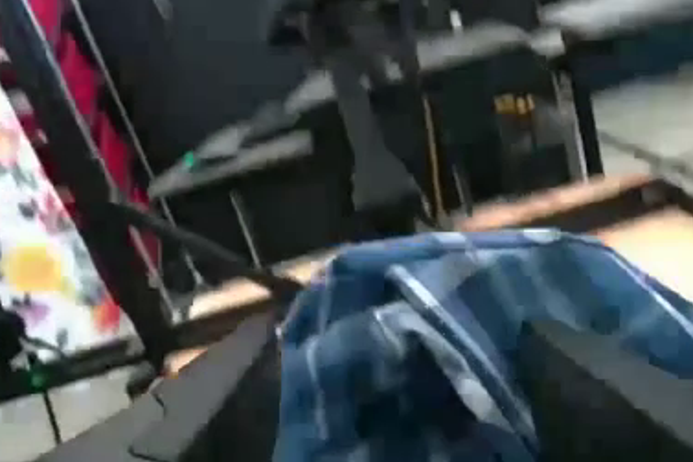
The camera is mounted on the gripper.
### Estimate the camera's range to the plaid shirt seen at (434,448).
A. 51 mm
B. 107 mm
B

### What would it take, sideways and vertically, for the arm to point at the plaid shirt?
Right by 5 mm; down by 18 mm.

